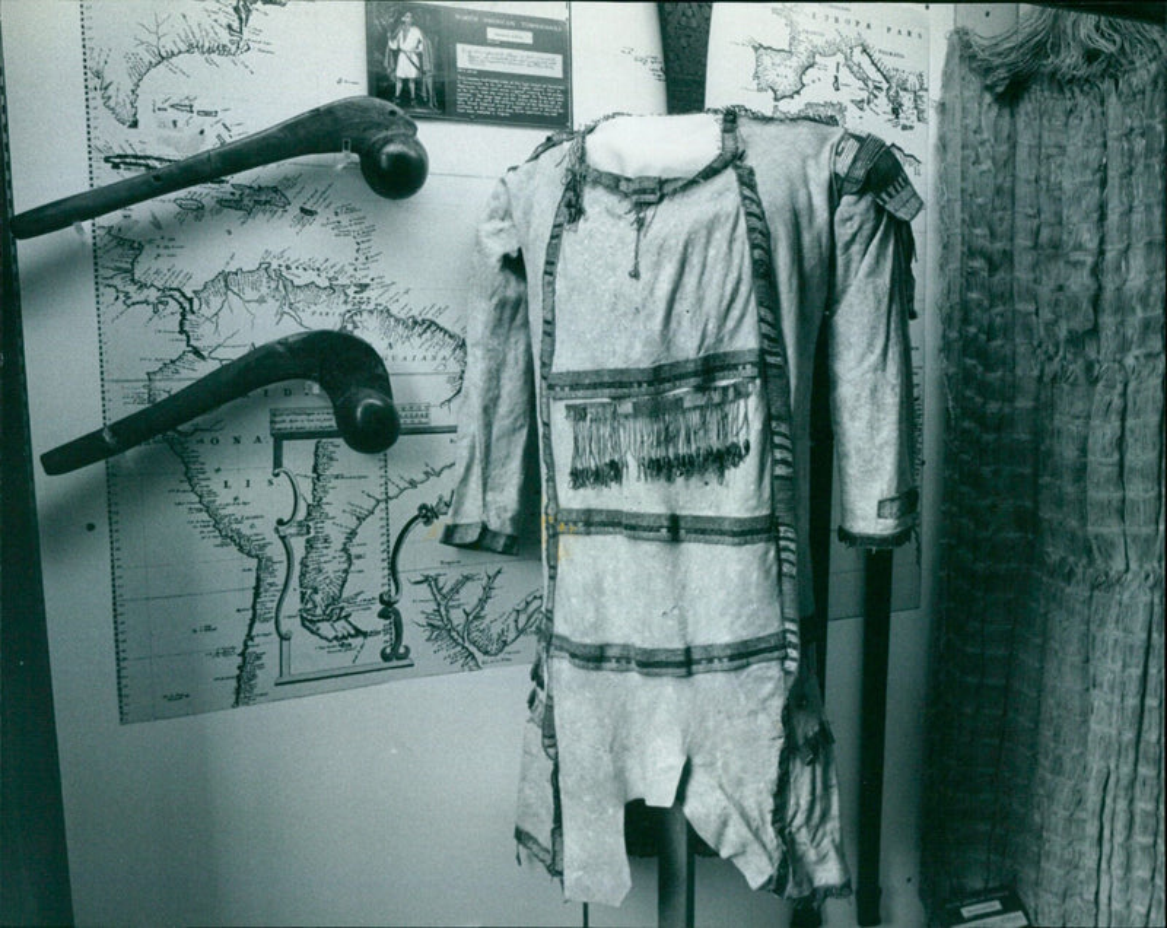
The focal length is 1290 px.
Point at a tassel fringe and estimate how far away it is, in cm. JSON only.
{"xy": [660, 437], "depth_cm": 170.6}
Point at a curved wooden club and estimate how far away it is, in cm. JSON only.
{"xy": [266, 146], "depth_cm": 176.3}
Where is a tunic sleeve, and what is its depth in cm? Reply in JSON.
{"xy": [873, 345], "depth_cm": 175.0}
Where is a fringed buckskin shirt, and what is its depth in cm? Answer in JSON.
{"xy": [683, 467], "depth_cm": 170.4}
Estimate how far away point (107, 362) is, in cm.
176.3
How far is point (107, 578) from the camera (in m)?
1.789
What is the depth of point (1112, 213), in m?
1.978
